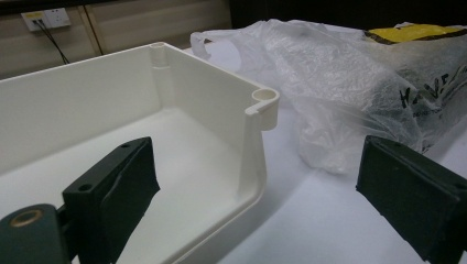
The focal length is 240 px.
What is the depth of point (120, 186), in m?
0.072
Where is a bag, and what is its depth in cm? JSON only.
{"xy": [365, 86], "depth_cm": 19.5}
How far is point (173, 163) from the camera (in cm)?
23.1
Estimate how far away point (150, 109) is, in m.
0.300
